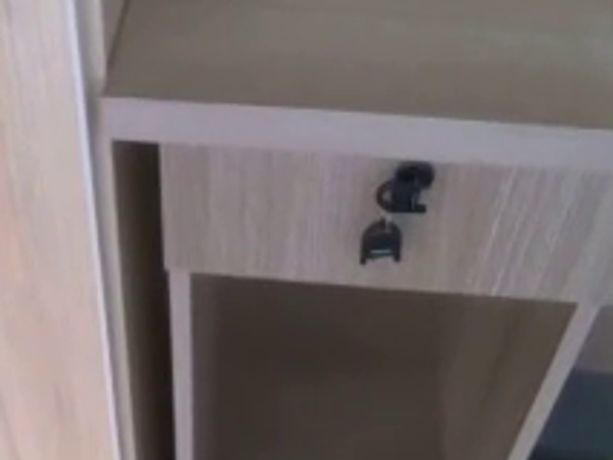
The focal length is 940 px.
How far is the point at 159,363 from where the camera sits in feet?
2.518

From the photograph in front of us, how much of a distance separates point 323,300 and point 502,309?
0.344 meters

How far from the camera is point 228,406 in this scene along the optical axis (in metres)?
1.047

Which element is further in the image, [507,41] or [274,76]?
[507,41]

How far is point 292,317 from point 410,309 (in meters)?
0.144

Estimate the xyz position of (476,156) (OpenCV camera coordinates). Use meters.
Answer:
(0.088, -0.037, 0.537)

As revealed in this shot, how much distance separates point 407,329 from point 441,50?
0.620m

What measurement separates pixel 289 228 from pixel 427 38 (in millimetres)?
136

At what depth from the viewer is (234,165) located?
21.97 inches

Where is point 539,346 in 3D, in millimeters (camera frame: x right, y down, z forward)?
(172, 91, 743)

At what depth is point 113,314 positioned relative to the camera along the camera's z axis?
2.071 feet

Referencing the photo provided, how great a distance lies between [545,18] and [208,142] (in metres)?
0.223

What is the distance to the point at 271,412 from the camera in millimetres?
1051

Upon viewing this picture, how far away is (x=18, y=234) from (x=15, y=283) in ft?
0.149

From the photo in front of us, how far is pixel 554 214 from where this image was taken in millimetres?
587

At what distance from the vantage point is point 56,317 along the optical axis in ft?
2.058

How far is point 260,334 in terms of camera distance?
1121 mm

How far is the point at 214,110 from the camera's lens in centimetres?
51.9

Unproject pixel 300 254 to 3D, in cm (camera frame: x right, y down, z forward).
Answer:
(-0.7, 1.7, 60.6)
